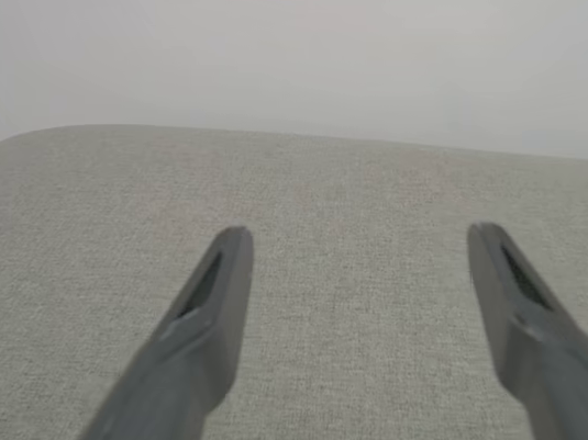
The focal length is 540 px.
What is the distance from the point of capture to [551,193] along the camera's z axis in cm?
39.7

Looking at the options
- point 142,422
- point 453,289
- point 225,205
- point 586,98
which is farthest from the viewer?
point 586,98

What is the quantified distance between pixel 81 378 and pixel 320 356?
10.8 cm

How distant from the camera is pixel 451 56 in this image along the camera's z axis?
60.6 centimetres

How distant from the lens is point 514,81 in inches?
24.13

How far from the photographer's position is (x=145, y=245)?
34.9 centimetres

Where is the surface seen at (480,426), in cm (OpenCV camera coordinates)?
(8.2, 9.0, 23.8)

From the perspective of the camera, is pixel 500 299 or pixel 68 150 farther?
pixel 68 150

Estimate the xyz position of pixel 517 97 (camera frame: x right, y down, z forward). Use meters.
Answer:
(0.272, -0.150, 0.624)

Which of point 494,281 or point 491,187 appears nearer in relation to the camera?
point 494,281

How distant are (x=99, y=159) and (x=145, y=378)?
0.42 metres

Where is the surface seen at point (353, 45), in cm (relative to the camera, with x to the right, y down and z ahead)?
(6.9, -20.4, 61.3)

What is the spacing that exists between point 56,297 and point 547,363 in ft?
0.95

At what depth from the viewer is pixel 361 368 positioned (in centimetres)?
26.5

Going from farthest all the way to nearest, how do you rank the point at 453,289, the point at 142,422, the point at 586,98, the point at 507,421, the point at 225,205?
the point at 586,98
the point at 225,205
the point at 453,289
the point at 507,421
the point at 142,422

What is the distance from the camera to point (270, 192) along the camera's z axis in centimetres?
39.8

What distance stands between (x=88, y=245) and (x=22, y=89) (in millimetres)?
439

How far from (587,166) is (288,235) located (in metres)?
0.28

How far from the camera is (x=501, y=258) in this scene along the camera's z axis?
8.9 centimetres

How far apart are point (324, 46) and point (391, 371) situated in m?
0.45

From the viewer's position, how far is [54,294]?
316 mm

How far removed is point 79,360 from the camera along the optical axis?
0.28m

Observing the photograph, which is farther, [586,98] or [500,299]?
[586,98]
